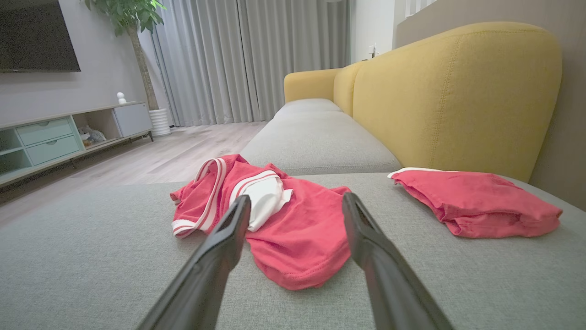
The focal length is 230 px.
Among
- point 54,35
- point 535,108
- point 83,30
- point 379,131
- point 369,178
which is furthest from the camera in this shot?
point 83,30

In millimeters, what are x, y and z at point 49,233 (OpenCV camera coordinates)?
(-400, 82, 351)

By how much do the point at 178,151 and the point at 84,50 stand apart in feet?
4.83

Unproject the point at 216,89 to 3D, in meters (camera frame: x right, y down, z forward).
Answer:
(-1.206, -1.464, 3.506)

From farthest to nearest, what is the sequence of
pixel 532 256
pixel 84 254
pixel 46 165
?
pixel 46 165
pixel 84 254
pixel 532 256

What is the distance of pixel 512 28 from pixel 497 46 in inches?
2.41

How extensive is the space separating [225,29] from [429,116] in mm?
3555

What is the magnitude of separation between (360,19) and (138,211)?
287.6 cm

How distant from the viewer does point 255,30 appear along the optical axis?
3.16 metres

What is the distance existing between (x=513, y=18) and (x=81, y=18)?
346.7cm

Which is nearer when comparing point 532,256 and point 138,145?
point 532,256

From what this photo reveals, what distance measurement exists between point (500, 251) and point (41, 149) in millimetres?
2557

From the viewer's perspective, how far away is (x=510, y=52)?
0.47m

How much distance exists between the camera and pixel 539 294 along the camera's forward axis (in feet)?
0.64

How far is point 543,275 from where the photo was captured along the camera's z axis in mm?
213

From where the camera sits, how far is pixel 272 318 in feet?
0.65

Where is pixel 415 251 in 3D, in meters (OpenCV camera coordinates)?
(0.136, 0.077, 0.252)

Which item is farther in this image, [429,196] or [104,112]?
[104,112]

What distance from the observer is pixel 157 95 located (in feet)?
11.04

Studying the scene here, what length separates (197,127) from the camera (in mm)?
3580

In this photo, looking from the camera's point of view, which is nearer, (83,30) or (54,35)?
(54,35)

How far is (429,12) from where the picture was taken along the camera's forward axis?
42.94 inches

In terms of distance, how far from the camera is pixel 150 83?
2.92 meters
